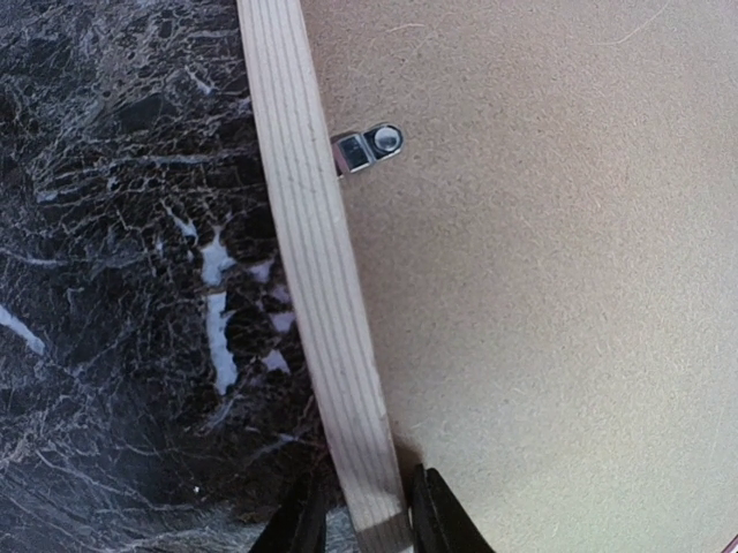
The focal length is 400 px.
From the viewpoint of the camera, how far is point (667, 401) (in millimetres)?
115

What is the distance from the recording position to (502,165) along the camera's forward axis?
0.325 feet

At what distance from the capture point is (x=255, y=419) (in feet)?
0.319

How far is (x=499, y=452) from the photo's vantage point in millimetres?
103

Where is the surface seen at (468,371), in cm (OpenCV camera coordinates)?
(2.9, 2.5, 10.1)

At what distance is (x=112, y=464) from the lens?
89 mm

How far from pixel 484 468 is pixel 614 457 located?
2.22 inches

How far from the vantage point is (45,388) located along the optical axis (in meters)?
0.084

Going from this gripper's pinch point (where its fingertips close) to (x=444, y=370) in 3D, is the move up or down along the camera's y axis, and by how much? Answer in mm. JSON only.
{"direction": "up", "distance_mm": 30}

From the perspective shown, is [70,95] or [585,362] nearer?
[70,95]

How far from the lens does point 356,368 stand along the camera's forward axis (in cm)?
9.1

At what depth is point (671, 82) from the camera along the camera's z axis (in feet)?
0.369

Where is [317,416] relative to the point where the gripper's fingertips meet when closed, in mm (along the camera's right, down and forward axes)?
(-13, -17, 8)

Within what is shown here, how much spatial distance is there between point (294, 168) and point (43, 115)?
0.252 feet

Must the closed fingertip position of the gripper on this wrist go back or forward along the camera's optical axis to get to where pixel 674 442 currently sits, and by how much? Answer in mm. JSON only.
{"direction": "forward", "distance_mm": 26}

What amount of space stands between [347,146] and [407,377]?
59 millimetres

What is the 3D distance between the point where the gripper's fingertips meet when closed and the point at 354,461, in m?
0.009

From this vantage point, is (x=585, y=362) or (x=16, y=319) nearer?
(x=16, y=319)

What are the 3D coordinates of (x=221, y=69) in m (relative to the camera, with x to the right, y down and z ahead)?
(-0.036, -0.055, 0.090)

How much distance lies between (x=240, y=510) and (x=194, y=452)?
23 millimetres

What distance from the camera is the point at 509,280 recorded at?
0.332 ft

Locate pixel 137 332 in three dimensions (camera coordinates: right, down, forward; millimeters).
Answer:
(-56, 14, 90)

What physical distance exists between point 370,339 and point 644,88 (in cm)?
13.5

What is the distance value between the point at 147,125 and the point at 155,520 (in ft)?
0.368
